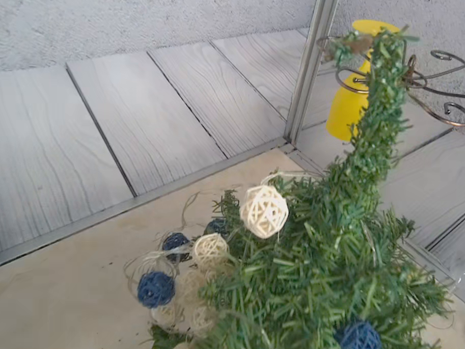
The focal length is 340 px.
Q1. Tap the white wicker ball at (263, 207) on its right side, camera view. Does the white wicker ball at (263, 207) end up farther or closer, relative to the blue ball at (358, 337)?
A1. farther

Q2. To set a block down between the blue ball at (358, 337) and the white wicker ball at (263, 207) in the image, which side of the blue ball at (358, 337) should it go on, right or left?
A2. left

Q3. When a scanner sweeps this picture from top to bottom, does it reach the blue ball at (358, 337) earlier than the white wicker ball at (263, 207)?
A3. no

